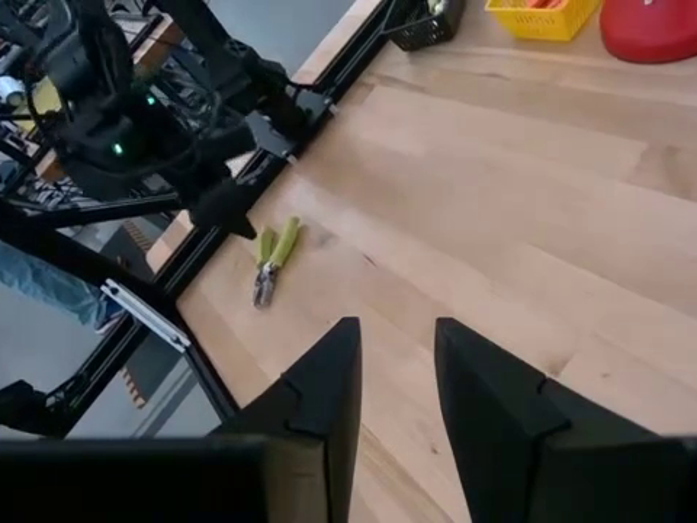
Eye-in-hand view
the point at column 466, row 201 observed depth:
52.5 cm
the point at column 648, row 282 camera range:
37.5 cm
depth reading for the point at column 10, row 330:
338.0 cm
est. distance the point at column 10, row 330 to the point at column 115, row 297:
341.9 cm
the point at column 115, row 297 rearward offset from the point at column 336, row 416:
62.4 cm
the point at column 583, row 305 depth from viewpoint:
39.5 cm
